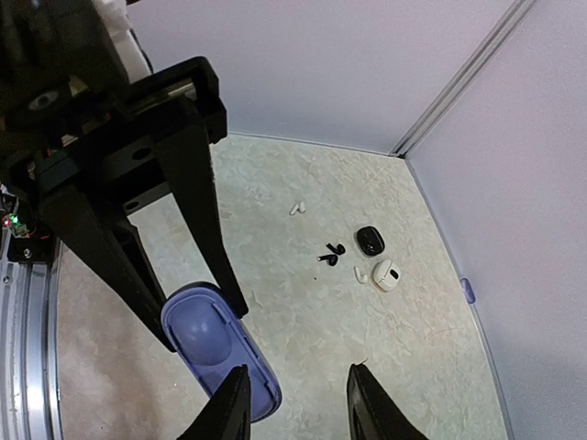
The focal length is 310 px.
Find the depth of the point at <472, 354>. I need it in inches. 19.6
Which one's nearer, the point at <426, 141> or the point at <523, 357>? point at <523, 357>
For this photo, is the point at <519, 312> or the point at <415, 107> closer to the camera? point at <519, 312>
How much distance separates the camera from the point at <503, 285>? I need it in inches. 20.8
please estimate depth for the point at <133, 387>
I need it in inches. 11.3
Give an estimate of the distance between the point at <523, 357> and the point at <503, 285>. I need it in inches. 6.2
